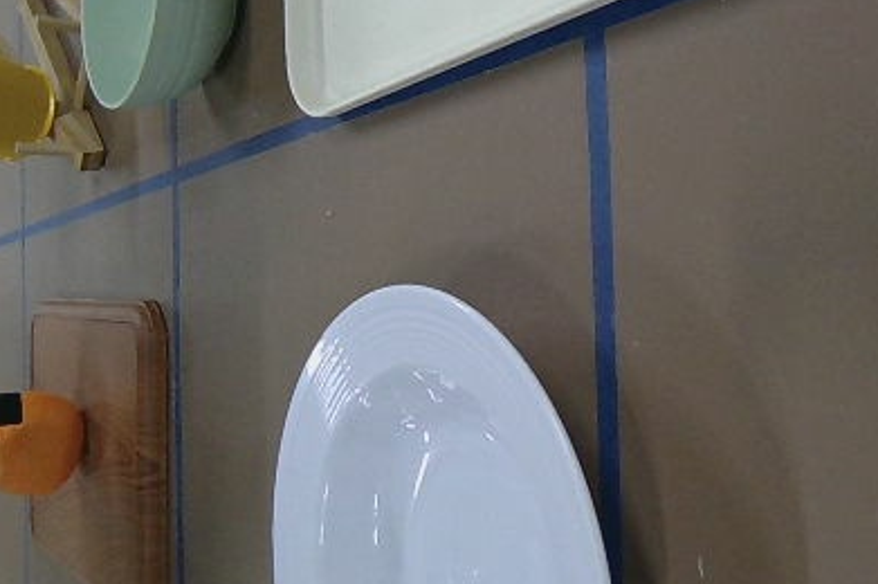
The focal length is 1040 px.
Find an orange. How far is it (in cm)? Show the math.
Position in the image: (32, 457)
Endpoints: (24, 495), (45, 394)
Span in pixels = √((45 − 24)² + (495 − 394)²) = 103 px
Physical span ≈ 7.5 cm
Distance = focal length × physical span / span in pixels = 1040 × 7.5 / 103 = 75.7 cm
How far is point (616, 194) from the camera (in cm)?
34.1
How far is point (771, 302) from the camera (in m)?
0.29
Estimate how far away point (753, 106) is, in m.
0.30
